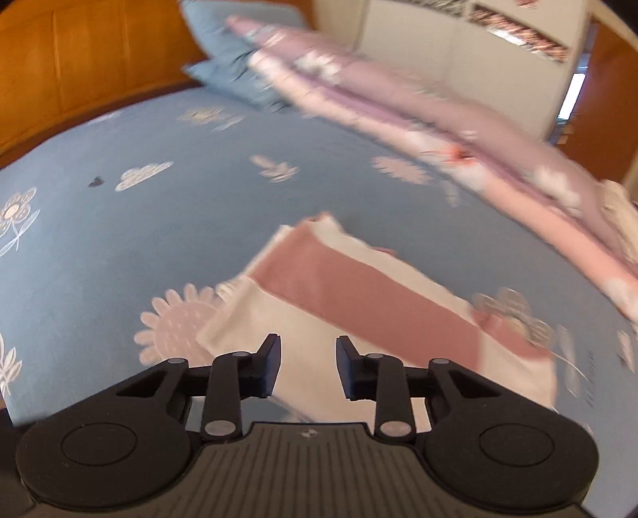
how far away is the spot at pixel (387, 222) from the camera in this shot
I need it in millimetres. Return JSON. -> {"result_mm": 516}
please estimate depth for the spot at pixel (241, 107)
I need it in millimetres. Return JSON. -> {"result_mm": 837}
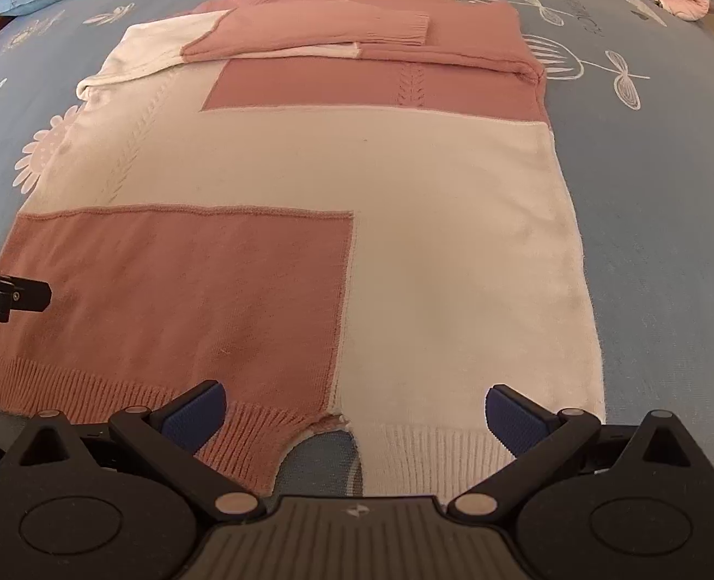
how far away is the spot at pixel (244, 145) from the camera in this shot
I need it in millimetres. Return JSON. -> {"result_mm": 277}
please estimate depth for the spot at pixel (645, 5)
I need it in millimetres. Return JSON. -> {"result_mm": 506}
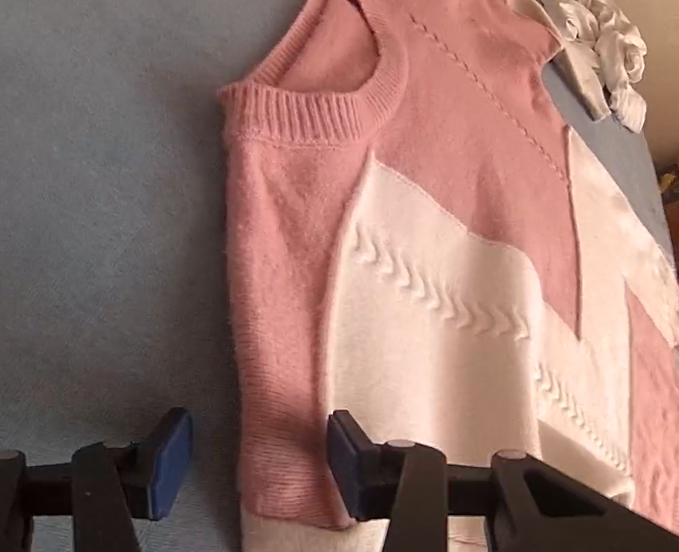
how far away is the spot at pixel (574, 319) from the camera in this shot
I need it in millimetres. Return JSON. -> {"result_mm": 328}
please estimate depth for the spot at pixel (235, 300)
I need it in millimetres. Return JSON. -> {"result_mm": 169}
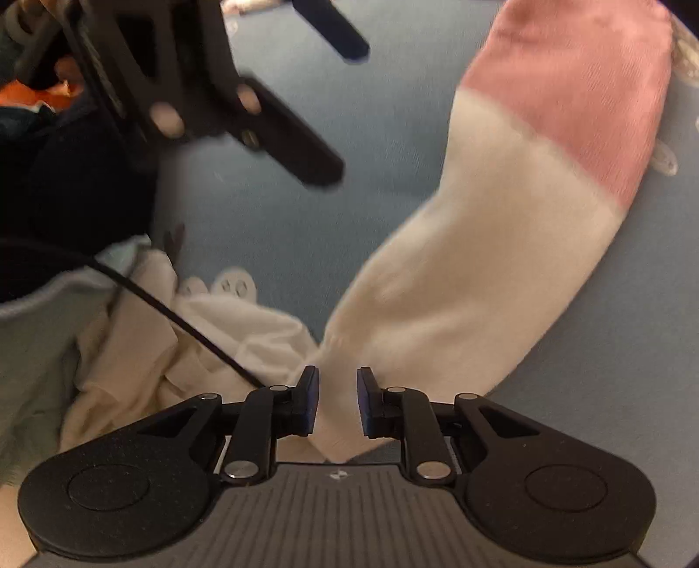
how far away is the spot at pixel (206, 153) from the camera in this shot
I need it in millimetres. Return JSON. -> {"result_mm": 259}
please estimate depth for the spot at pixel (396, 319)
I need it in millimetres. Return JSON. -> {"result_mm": 176}
